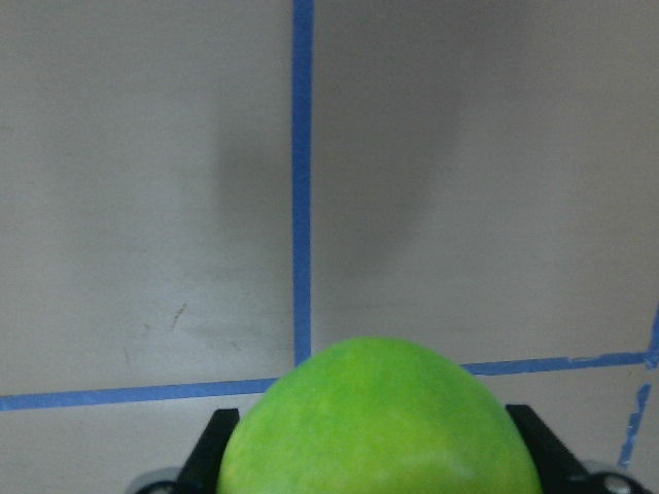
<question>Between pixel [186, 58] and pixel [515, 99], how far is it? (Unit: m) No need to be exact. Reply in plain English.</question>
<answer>Around 0.17m, point to point.</answer>
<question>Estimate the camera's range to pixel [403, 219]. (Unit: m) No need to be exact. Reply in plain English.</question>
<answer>It's about 0.27m away.</answer>
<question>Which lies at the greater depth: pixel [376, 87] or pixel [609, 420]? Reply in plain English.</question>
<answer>Pixel [609, 420] is further.</answer>
